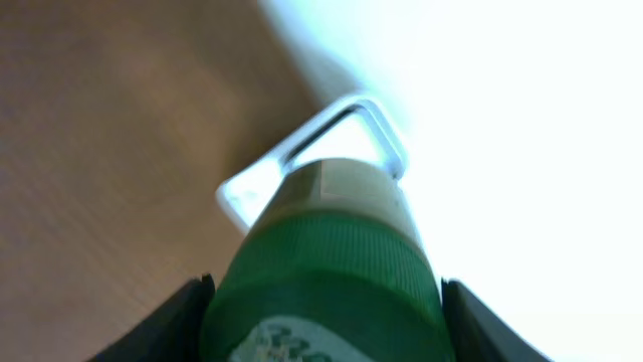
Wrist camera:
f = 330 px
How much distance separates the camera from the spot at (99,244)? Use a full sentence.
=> The spot at (99,244) lies at roughly 22.5 cm from the camera.
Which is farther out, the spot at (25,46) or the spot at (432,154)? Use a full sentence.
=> Checking the spot at (25,46) against the spot at (432,154), the farther from the camera turns out to be the spot at (432,154).
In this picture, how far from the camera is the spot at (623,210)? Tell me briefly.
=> The camera depth at the spot at (623,210) is 21.5 cm.
